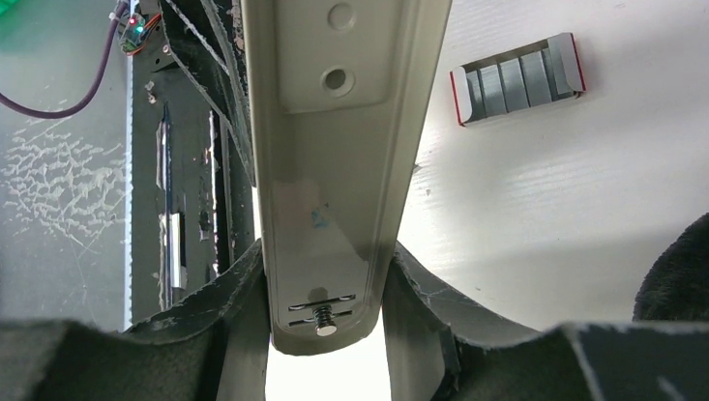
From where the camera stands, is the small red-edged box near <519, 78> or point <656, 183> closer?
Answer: Point <656, 183>
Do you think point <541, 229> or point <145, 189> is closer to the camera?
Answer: Point <541, 229>
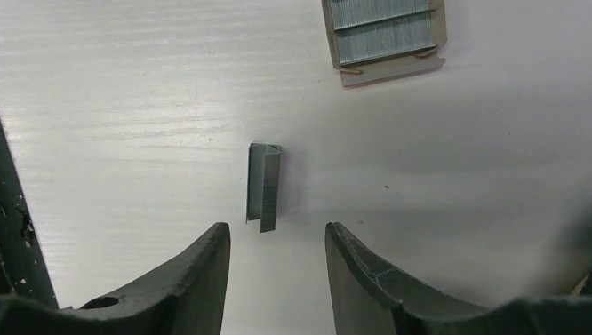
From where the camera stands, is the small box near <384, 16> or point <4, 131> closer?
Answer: The small box near <384, 16>
